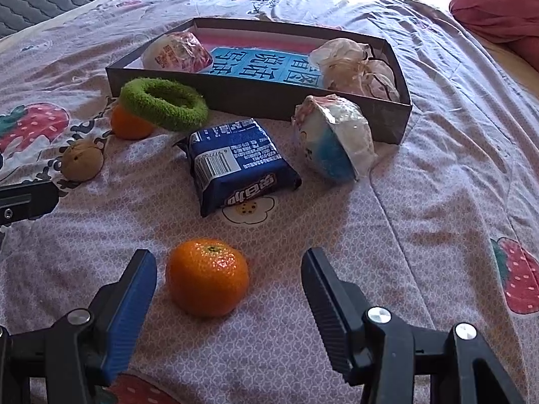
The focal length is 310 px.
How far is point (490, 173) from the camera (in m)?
0.202
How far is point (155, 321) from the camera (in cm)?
13.8
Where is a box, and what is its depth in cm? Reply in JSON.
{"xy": [247, 98], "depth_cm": 26.4}
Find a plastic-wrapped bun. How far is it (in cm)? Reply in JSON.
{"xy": [334, 134], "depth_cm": 17.5}
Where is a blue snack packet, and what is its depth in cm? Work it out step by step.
Location: (235, 164)
Endpoints: (192, 176), (277, 150)
Size in the image = √((277 - 192)² + (176 - 150)²) = 89 px
True size ≈ 5.6 cm
Depth = focal length × true size / size in the image = 310 × 5.6 / 89 = 19.5 cm
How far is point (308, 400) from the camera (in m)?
0.109
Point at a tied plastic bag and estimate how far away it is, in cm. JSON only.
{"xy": [345, 63], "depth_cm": 26.5}
